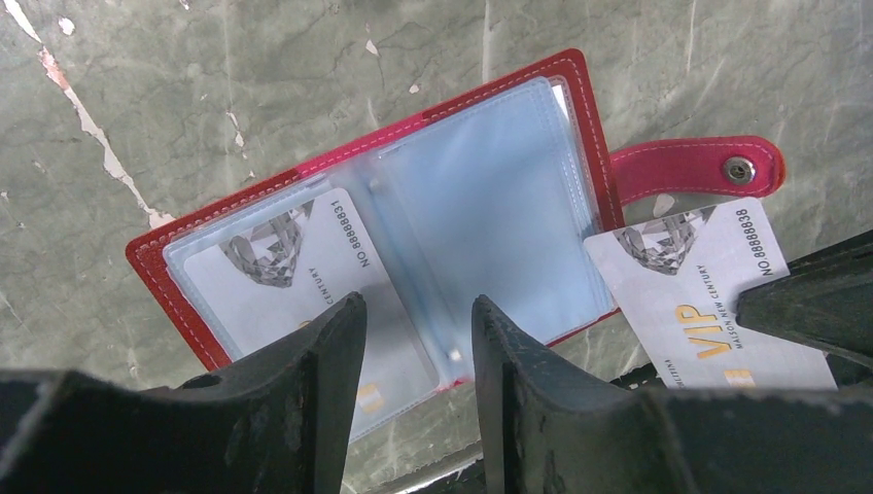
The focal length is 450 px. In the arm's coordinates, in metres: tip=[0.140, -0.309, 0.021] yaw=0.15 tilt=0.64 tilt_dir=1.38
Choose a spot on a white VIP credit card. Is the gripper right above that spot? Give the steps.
White VIP credit card: pixel (681, 262)
Spot straight below the gripper: (414, 295)
Offset right in the picture ≈ 0.083 m
Offset up in the picture ≈ 0.016 m
Picture right, in the arm's axes = (cos(yaw), sin(yaw)) = (cos(0.15), sin(0.15)) = (0.989, 0.149)
Picture up, in the arm's axes = (-sin(yaw), cos(yaw)) = (-0.149, 0.989)
Move = offset right × picture right + offset up × picture up = 0.083 × (0.989, 0.149) + 0.016 × (-0.149, 0.989) = (0.080, 0.028) m
New position = tip + move = (0.140, -0.309) + (0.080, 0.028) = (0.220, -0.281) m
Length of the move = √(0.080² + 0.028²) = 0.085 m
Lined up (within 0.02 m)? 0.085 ≥ 0.02, so no
